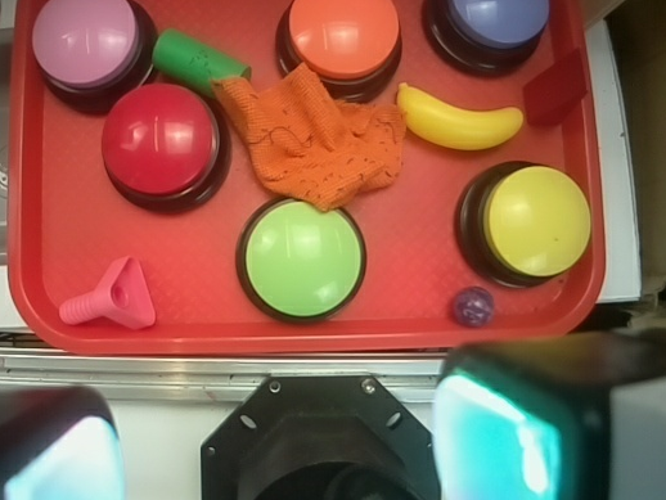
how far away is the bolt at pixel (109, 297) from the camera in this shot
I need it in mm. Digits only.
236
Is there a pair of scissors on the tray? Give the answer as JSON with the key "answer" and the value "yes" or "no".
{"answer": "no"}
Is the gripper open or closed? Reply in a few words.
It is open.
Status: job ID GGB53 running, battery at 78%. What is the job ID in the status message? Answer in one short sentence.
The job ID is GGB53.
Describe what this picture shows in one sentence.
A red tray holds six round push buttons in different colours, along with an orange cloth, a yellow toy banana, a green cylinder, a pink funnel-like piece, a red block and a small purple ball.
